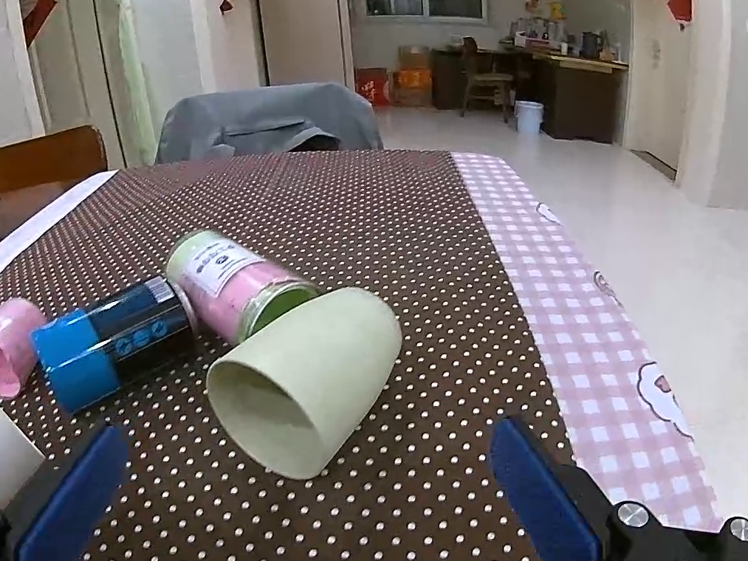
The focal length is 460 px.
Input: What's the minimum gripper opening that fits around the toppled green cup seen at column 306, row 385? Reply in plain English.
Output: I'd estimate 0.071 m.
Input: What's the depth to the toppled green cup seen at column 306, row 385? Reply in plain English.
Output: Somewhere near 0.208 m.
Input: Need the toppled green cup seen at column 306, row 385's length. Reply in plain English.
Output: Approximately 0.121 m.
